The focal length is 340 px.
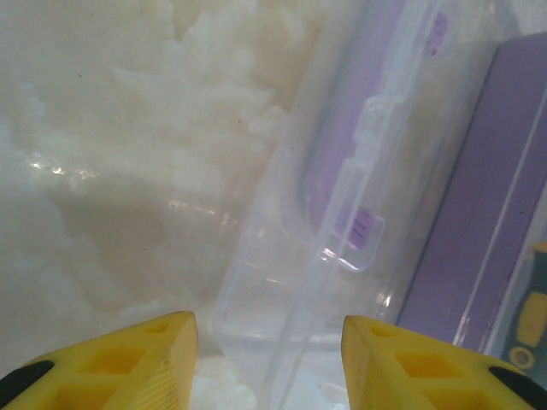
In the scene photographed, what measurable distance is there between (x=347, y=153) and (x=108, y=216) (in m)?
0.11

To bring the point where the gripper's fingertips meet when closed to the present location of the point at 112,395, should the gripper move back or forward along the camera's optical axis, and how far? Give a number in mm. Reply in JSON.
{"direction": "back", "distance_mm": 37}

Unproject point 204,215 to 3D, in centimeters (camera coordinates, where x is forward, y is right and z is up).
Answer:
(12.6, -2.4, -0.3)

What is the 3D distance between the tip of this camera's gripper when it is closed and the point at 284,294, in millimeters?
69

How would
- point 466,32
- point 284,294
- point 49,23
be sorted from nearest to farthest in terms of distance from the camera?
point 49,23, point 284,294, point 466,32

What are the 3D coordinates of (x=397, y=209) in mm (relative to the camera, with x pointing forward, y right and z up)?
(209, 81, -1)

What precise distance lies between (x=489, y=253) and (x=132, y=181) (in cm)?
19.1

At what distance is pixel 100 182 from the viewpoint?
0.332 ft

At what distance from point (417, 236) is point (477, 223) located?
4.0 centimetres

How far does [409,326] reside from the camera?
9.02 inches

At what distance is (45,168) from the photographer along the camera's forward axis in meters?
0.09

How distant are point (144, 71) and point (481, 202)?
0.20 metres

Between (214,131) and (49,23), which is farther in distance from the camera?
(214,131)

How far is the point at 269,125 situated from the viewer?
0.14 m

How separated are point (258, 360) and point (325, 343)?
0.05 m

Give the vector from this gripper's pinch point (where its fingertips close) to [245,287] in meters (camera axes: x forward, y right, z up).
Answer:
(0.053, -0.010, 0.000)

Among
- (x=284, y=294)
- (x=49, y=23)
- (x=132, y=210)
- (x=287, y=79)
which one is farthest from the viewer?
(x=284, y=294)

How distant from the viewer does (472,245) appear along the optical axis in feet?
0.66

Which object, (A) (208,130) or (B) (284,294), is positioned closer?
(A) (208,130)

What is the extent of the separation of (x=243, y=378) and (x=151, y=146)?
0.12 meters

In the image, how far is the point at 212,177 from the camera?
0.12 m

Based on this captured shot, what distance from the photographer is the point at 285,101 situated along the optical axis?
0.14 metres

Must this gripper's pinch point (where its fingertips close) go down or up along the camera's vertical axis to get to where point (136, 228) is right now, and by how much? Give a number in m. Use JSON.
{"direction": "up", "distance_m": 0.027}

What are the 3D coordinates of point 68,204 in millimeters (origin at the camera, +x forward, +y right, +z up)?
(97, -58, 1)

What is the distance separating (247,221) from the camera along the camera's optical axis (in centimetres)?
13.9

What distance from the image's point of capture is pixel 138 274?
0.378 ft
